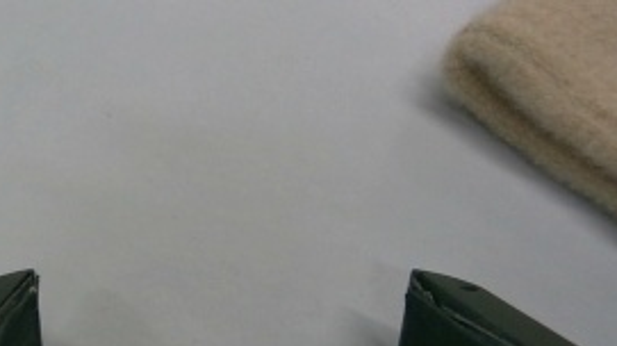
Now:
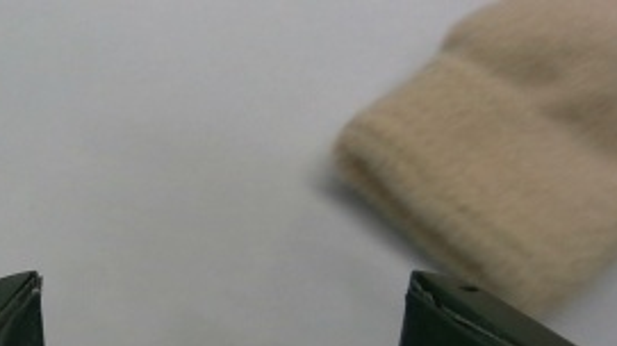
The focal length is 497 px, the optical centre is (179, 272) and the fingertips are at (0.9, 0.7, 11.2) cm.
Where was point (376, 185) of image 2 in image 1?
[495, 94]
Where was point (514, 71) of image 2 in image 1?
out of view
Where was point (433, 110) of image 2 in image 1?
[564, 12]
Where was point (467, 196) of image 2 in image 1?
[608, 101]
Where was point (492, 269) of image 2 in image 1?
out of view
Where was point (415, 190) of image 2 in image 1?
[547, 95]
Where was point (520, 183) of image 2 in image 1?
out of view
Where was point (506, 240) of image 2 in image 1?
out of view
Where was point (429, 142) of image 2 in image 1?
[561, 44]
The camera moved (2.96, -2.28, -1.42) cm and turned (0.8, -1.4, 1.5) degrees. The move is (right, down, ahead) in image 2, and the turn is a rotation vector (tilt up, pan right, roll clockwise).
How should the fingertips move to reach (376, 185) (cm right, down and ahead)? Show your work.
In image 1: (495, 94)
Lens distortion: small
With the camera's turn undone = (495, 94) rotated by (-0.8, 1.4, -1.5) degrees = (506, 91)
Shift in x = 506 - 376 = 130 px
Pixels from centre = 506 - 179 = 327 px
Depth = (focal length * move right - pixels from centre * move ahead) / shift = (497 * 2.96 - 327 * (-1.42)) / 130 = (1471.12 - (-464.34)) / 130 = 1935.46 / 130 = 14.9 cm
Right of the camera = (x - centre x) * depth / focal length = (376 - 179) * 14.9 / 497 = 5.9 cm
Down from the camera = (y - centre y) * depth / focal length = (185 - 272) * 14.9 / 497 = -2.6 cm
From the fingertips = (right, down, depth) - fingertips = (5.9, -2.6, 14.9) - (0.9, 0.7, 11.2) = (5.0, -3.3, 3.7) cm
Between the fingers? no
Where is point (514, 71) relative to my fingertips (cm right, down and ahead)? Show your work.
In image 1: out of view, so can't triangulate
Depth ~ 15.1 cm
Right of the camera ~ 10.3 cm
Down from the camera ~ -6.2 cm
From the fingertips = (right, down, depth) - fingertips = (10.3, -6.2, 15.1) - (0.9, 0.7, 11.2) = (9.4, -6.9, 3.9) cm
Between the fingers? no
